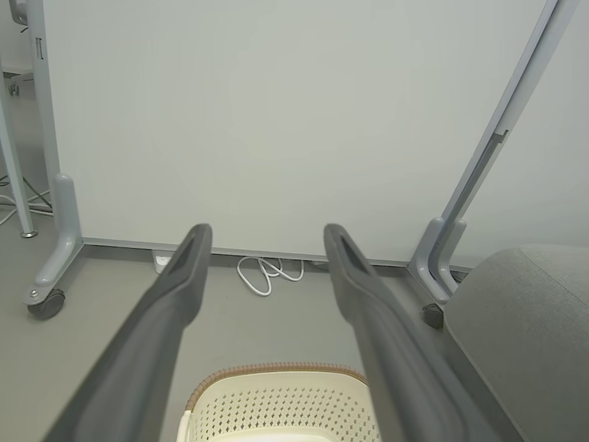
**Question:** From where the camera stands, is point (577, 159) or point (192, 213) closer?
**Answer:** Point (192, 213)

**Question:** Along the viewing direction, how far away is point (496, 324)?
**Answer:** Around 55.0 cm

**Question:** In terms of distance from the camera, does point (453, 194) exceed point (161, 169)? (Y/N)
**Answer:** Y

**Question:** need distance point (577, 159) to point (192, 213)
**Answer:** Around 103.6 cm

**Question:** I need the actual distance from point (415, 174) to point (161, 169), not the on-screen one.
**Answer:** Around 61.1 cm

